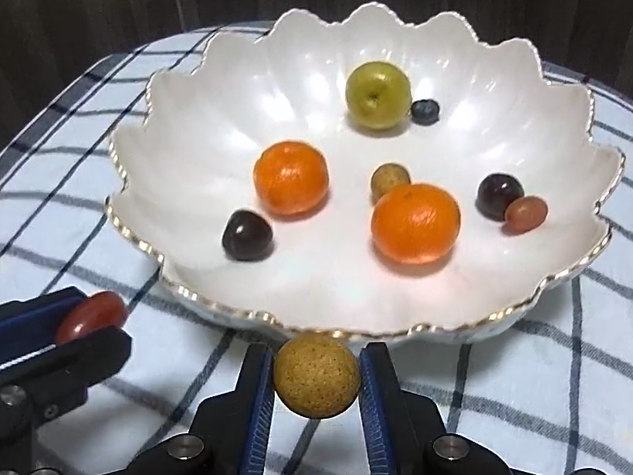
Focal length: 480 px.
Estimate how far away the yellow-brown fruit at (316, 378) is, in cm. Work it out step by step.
Actual size ≈ 2.1 cm
Edge pixels: (316, 333), (316, 419)
Apparent size = 419 − 333 = 86 px
Distance from the camera = focal length × actual size / apparent size = 480 × 2.1 / 86 = 11.7 cm
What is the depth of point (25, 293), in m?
0.261
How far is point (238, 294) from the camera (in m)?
0.237
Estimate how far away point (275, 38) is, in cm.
34.3
